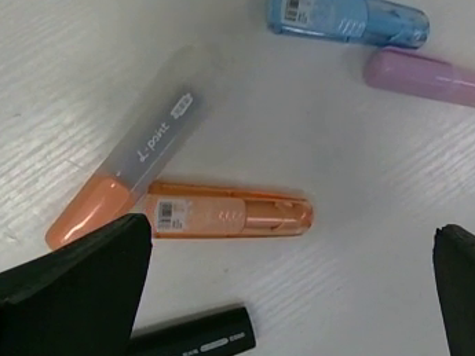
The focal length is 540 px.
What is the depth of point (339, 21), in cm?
26.3
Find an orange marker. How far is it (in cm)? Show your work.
Location: (181, 210)
Opposite edges: (145, 208), (311, 221)
Size in pixels = sqrt((311 - 145)^2 + (221 - 208)^2) = 167 px
Real size: about 8.4 cm
Depth = focal length * real size / size in pixels = 540 * 8.4 / 167 = 27.2 cm
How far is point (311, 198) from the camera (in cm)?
29.0
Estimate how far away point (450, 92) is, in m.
0.285
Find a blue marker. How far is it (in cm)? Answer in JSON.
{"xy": [306, 8], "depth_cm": 25.7}
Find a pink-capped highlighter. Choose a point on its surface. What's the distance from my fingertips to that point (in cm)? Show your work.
Where the fingertips would meet: at (289, 231), depth: about 14.9 cm
Pink-capped highlighter: at (398, 70), depth: about 27.0 cm
Ahead = object depth - fingertip depth = 27.0 - 14.9 = 12.1 cm
Right of the fingertips: about 5.0 cm
Down from the fingertips: about -6.7 cm
Straight-line distance = sqrt(ahead^2 + right^2 + down^2) = sqrt(12.1^2 + 5.0^2 + (-6.7)^2) = 14.7 cm
